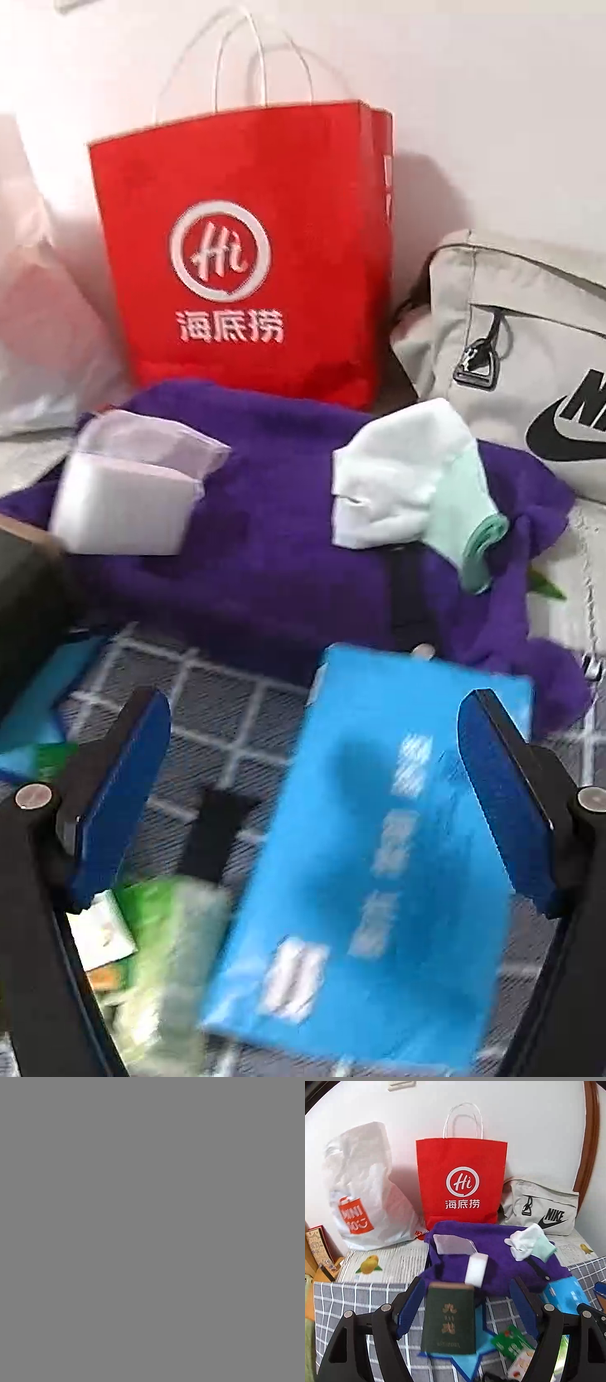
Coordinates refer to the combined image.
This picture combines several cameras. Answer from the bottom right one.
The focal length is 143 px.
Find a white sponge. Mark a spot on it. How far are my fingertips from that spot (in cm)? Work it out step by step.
Where the fingertips would meet: pixel (467, 1278), depth: about 13.1 cm
White sponge: pixel (476, 1270), depth: about 24.0 cm
Forward = object depth - fingertip depth = 24.0 - 13.1 = 10.9 cm
Right of the fingertips: about 1.6 cm
Down from the fingertips: about 1.3 cm
Distance = sqrt(forward^2 + right^2 + down^2) = sqrt(10.9^2 + 1.6^2 + 1.3^2) = 11.1 cm
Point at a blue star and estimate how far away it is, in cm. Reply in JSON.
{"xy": [467, 1361], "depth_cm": 18.2}
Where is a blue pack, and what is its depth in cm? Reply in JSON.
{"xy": [565, 1296], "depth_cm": 21.9}
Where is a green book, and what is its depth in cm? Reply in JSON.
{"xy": [449, 1319], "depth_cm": 18.7}
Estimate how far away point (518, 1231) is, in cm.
35.2
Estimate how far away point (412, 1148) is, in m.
0.36
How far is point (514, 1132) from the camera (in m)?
0.37
